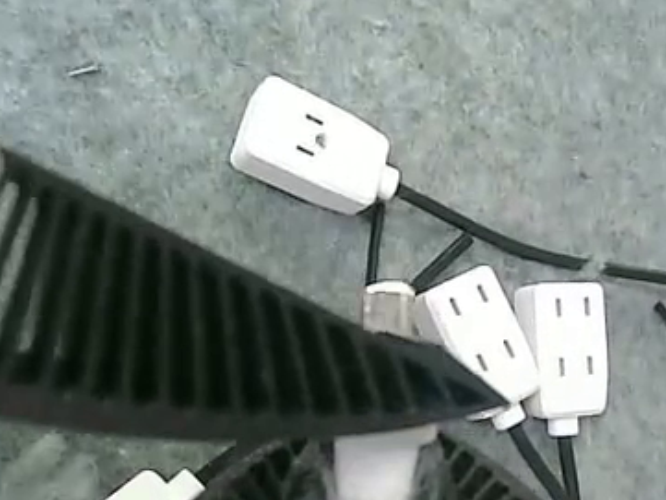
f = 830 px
### The point at <622, 150> vs the point at <331, 233>, which is nearer the lens?
point at <331, 233>

### Say how much deeper the point at <91, 58> sits than the point at <163, 408>. (Unit: cm)
21.3

### depth check: the point at <150, 320> beyond the point at <456, 244>? (yes/no)
No.

### How far into the scene is the point at <452, 183>, counting from the camera (cm)?
31.9

### How much is the distance from the point at <91, 58> to the point at <622, 150> (cm)?
20.9

### I want to know how far the point at <163, 408> is from the point at <331, 233>. (Unit: cm)
22.2

